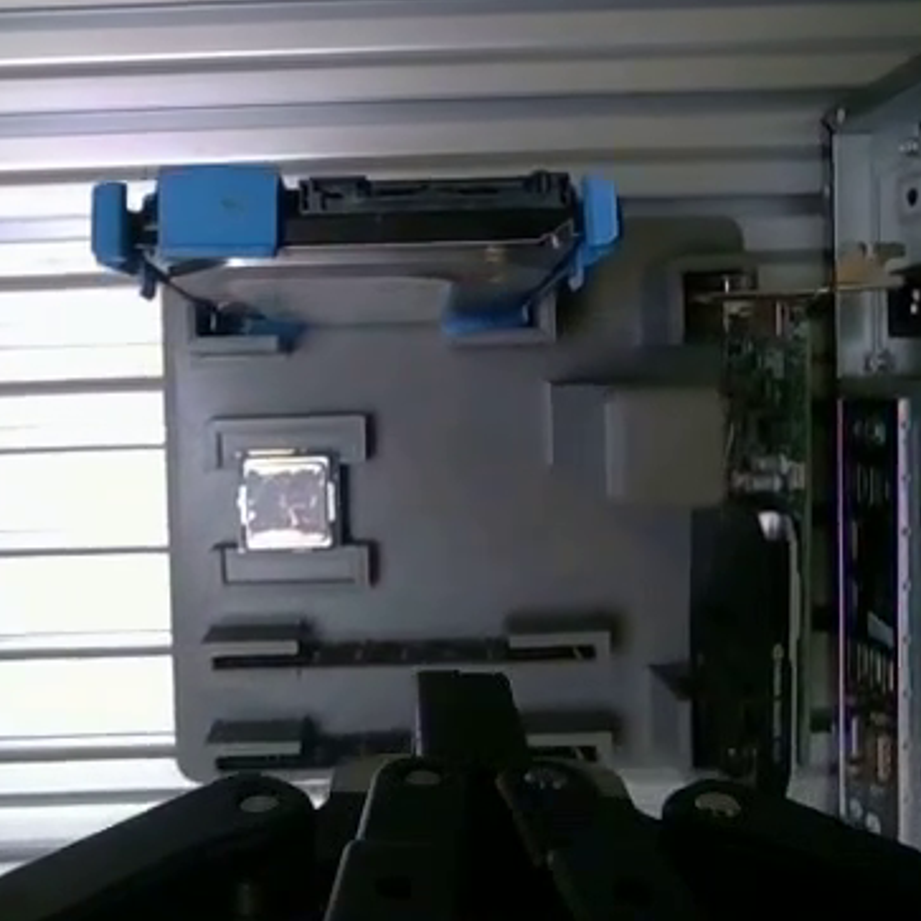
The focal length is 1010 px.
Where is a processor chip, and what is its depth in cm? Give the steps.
Location: (285, 490)
Opposite edges: (239, 502), (336, 502)
Size in the image = 336 - 239 = 97 px
Real size ≈ 3.4 cm
Depth = focal length × real size / size in the image = 1010 × 3.4 / 97 = 35.4 cm
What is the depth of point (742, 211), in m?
0.377
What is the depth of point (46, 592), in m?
0.378
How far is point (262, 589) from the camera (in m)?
0.367
